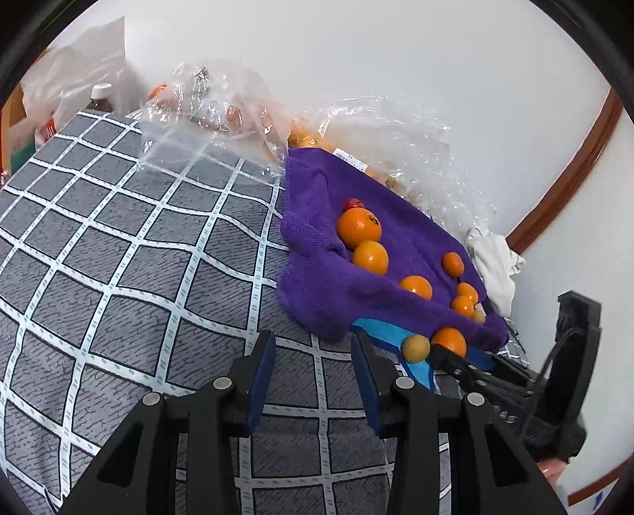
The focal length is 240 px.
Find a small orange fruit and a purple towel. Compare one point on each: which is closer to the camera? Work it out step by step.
Small orange fruit: at (371, 254), depth: about 19.2 cm
Purple towel: at (324, 292), depth: about 14.3 cm
Compare the depths: 14.3 < 19.2
Closer: purple towel
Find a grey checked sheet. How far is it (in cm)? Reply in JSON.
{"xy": [137, 281], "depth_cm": 10.5}
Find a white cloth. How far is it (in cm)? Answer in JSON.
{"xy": [496, 262], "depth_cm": 40.6}
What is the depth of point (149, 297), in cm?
10.5
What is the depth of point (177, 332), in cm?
10.3
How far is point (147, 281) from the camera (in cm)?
10.9
